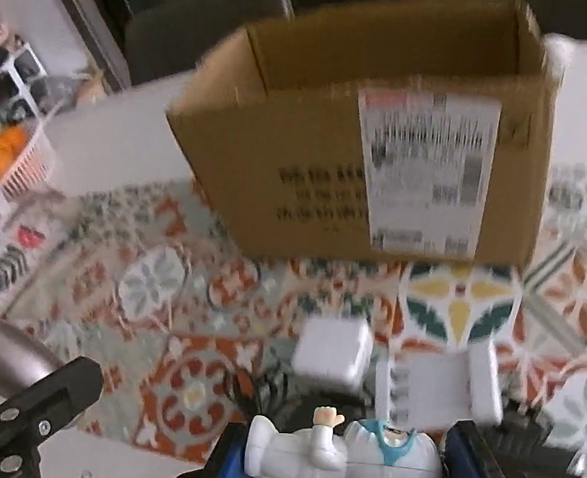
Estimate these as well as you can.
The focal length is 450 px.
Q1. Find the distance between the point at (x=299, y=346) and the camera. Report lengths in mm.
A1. 281 mm, roughly.

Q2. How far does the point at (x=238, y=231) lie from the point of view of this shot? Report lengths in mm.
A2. Roughly 351 mm from the viewpoint.

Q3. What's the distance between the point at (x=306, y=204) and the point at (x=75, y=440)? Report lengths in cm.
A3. It comes to 27.4 cm.

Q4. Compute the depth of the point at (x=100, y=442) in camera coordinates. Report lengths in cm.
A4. The camera is 31.2 cm from the point at (x=100, y=442).

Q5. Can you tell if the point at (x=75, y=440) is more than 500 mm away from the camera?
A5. No.

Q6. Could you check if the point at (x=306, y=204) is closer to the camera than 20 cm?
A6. No.

